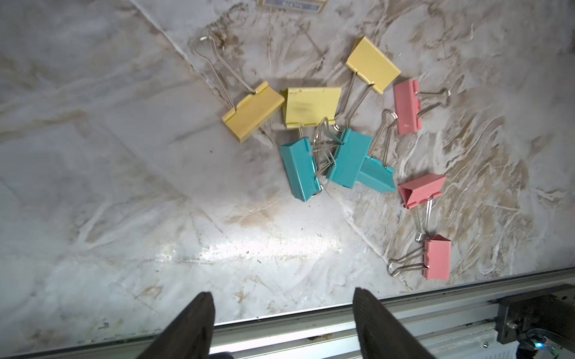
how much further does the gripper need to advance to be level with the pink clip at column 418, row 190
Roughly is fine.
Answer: I'd say 139 mm.
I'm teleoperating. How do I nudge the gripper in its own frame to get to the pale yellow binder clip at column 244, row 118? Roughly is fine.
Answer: 34 mm to the left, 59 mm up and 115 mm forward in the gripper frame.
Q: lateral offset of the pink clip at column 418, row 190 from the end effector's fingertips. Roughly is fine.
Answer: 151 mm to the right to line up with the pink clip at column 418, row 190.
